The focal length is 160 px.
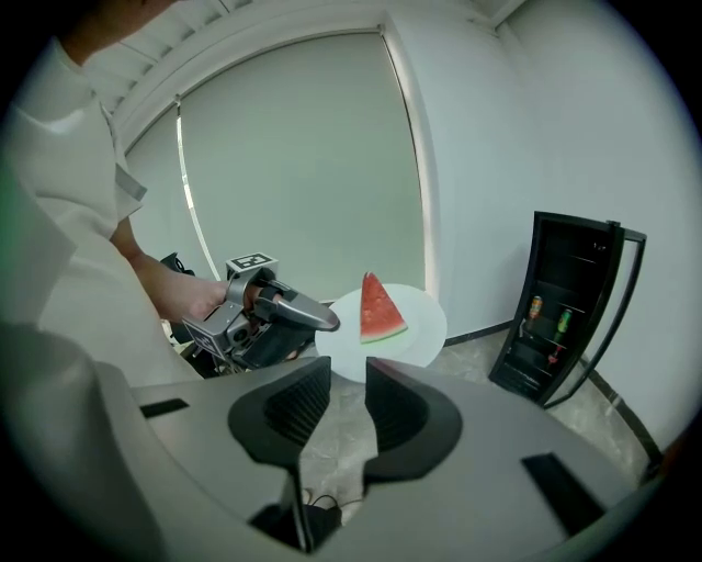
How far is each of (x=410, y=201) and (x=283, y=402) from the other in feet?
3.647

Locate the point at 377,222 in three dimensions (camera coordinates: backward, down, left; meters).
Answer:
(-0.998, -0.358, -0.164)

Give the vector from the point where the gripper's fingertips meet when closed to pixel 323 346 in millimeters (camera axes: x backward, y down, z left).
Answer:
(-72, 23, 25)

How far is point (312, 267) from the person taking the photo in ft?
3.661

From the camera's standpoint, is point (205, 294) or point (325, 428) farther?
point (325, 428)

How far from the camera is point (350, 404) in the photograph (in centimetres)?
95.7

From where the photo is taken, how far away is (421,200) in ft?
3.095

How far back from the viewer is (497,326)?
1.127 m

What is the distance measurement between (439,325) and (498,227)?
3.833 feet

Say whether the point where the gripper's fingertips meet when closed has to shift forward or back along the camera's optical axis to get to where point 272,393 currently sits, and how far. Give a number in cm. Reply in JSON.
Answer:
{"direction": "back", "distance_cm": 4.7}

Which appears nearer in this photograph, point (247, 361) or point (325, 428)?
point (247, 361)

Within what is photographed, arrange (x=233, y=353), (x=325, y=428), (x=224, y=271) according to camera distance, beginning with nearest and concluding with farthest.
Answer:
1. (x=233, y=353)
2. (x=325, y=428)
3. (x=224, y=271)

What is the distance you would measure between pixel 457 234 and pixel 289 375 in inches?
42.50

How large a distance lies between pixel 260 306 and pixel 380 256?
3.156ft

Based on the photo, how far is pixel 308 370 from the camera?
0.288 ft

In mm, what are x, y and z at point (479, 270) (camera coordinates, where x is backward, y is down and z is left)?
(-953, -59, -862)

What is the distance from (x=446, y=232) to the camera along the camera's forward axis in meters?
0.864

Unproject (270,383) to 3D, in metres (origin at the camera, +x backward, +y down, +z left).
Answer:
(-0.066, 0.049, 0.038)

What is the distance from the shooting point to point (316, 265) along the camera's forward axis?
1.110 metres

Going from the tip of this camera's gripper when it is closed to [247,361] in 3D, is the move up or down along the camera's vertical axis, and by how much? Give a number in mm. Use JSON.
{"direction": "down", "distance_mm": 40}

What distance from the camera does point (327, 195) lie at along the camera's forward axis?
942 millimetres

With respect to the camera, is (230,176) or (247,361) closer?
(247,361)

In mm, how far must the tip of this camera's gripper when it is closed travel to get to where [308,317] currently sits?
85

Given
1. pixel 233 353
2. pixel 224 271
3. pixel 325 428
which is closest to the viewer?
pixel 233 353

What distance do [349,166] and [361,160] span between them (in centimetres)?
7.9

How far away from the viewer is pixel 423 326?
0.524 ft

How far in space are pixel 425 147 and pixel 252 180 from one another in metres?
1.078
